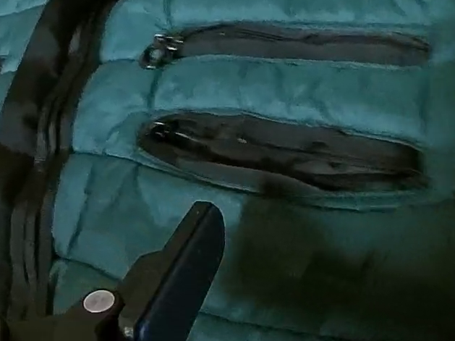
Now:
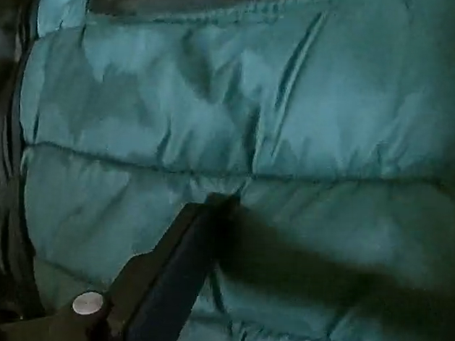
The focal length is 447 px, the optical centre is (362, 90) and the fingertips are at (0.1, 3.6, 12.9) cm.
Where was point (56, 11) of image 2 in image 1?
[98, 132]
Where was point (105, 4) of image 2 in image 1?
[166, 152]
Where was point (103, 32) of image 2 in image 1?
[163, 179]
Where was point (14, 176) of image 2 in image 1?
[38, 281]
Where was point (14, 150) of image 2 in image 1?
[41, 257]
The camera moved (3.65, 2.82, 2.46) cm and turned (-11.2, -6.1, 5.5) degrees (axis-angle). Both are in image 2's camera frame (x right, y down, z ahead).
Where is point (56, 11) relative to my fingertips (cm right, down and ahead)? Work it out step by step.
Same point in image 1: (98, 132)
Lens distortion: too large to triangulate
Depth ≈ 15.8 cm
Right of the camera ≈ -13.3 cm
Down from the camera ≈ -3.4 cm
From the fingertips = (right, down, depth) − fingertips = (-13.3, -3.4, 15.8) − (0.1, 3.6, 12.9) = (-13.4, -7.0, 2.9) cm
Is that point where the fingertips would close? no
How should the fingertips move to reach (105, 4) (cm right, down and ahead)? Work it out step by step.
Same point in image 1: (166, 152)
Lens distortion: too large to triangulate
Depth ≈ 14.2 cm
Right of the camera ≈ -9.4 cm
Down from the camera ≈ -3.1 cm
From the fingertips = (right, down, depth) − fingertips = (-9.4, -3.1, 14.2) − (0.1, 3.6, 12.9) = (-9.5, -6.7, 1.3) cm
Is that point where the fingertips would close? no
